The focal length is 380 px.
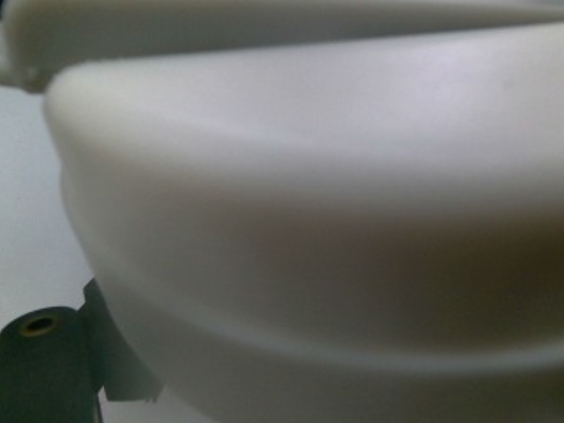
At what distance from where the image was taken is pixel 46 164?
24.0 cm

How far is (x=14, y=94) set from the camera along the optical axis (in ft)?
1.073

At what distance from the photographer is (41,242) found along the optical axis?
187 millimetres

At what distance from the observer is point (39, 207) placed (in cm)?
20.8

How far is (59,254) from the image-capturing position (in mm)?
180

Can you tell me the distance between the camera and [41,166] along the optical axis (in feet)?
0.785

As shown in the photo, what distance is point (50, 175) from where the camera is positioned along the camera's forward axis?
0.231 meters

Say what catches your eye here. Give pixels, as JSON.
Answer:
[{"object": "lid", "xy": [372, 219]}]

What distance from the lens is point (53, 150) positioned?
25.4cm
